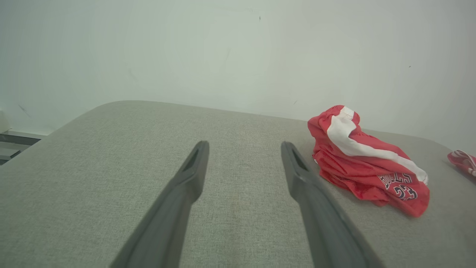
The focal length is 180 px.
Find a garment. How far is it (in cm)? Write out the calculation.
Position in the image: (366, 164)
Endpoints: (309, 120), (422, 213)
Size in pixels = sqrt((422 - 309)**2 + (213 - 120)**2) = 146 px
Real size ~ 20.5 cm
Distance = focal length * real size / size in pixels = 180 * 20.5 / 146 = 25.3 cm
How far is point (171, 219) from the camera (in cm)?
6.3
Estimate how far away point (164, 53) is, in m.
0.589
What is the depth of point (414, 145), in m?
0.457
